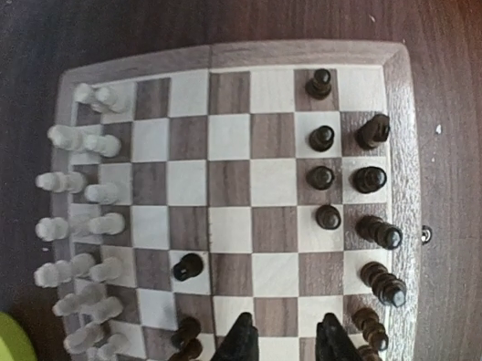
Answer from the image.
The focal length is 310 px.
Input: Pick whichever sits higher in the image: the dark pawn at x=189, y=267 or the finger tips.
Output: In the image, the dark pawn at x=189, y=267 appears higher than the finger tips.
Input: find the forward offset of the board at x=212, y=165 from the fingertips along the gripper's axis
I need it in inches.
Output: About 4.7 inches.
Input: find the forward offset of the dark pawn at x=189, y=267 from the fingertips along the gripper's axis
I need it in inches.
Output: About 2.8 inches.
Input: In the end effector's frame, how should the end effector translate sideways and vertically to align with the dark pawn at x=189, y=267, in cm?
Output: Shift 6.0 centimetres to the left and 4.1 centimetres down.
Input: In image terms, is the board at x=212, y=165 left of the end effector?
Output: yes
